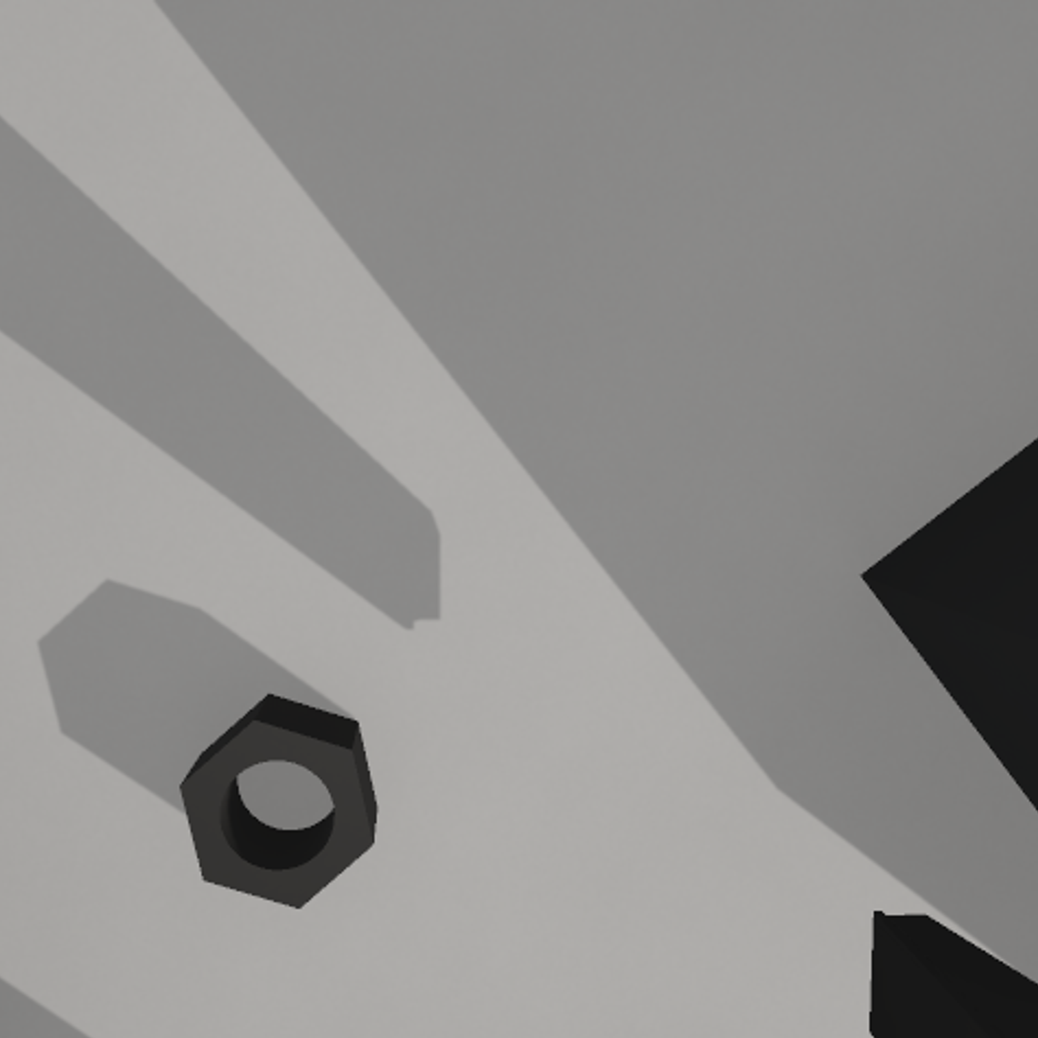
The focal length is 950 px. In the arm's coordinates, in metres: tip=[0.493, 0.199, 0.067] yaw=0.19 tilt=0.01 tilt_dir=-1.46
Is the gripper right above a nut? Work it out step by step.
Nut: pixel (263, 846)
Going straight down, the gripper lands at: (431, 860)
Offset right in the picture: about -0.018 m
Offset up in the picture: about 0.005 m
Picture right, in the arm's axes = (cos(yaw), sin(yaw)) = (cos(0.19), sin(0.19)) = (0.982, 0.189)
Picture up, in the arm's axes = (-sin(yaw), cos(yaw)) = (-0.189, 0.982)
Move = offset right * picture right + offset up * picture up = -0.018 * (0.982, 0.189) + 0.005 * (-0.189, 0.982) = (-0.019, 0.002) m
New position = tip + move = (0.493, 0.199) + (-0.019, 0.002) = (0.474, 0.201) m
Length of the move = sqrt((-0.019)^2 + 0.002^2) = 0.019 m
Lined up (within 0.02 m)? 0.019 < 0.02, so yes
